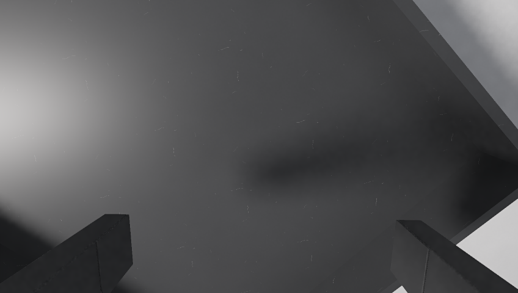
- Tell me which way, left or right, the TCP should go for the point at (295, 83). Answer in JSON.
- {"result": "right"}
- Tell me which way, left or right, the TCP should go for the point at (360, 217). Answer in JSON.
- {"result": "right"}
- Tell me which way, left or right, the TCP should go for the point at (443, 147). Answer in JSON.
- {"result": "right"}
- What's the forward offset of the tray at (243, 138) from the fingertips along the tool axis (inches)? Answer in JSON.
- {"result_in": 1.6}
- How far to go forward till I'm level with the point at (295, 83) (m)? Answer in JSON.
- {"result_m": 0.038}
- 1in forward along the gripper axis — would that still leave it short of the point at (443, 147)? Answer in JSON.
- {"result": true}
